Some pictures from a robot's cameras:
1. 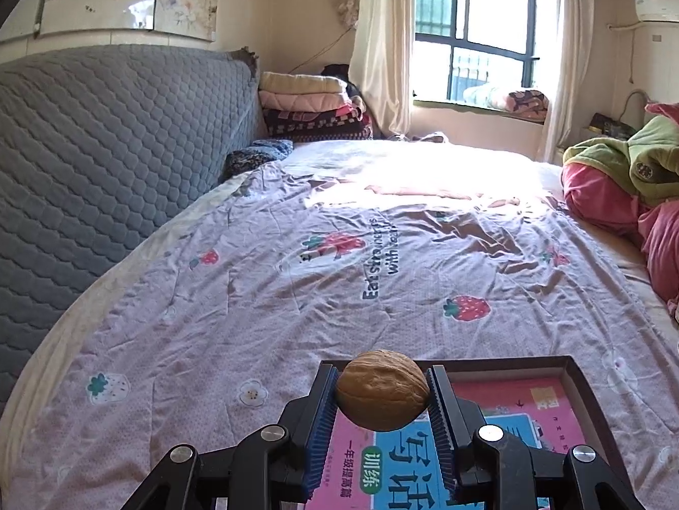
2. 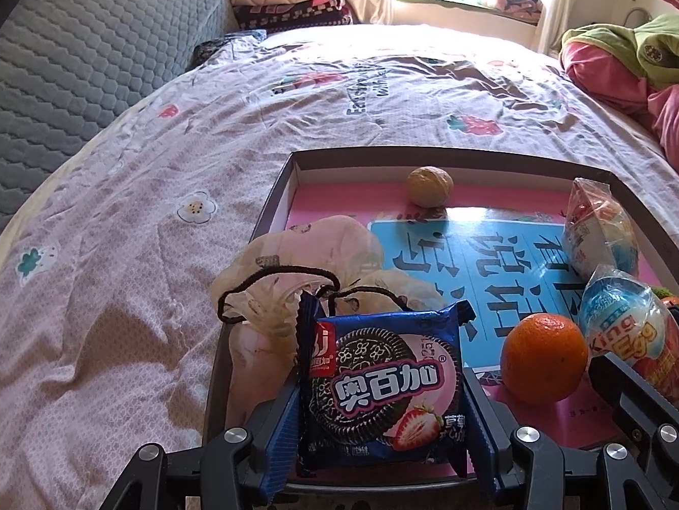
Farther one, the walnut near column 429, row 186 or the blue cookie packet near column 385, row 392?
the walnut
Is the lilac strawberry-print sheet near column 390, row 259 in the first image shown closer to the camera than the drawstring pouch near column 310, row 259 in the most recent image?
no
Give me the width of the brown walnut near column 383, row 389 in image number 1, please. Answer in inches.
1.2 in
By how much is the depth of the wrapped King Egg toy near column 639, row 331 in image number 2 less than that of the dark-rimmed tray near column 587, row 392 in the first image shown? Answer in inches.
7.6 in
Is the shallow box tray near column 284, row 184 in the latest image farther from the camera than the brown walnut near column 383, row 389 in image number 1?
yes
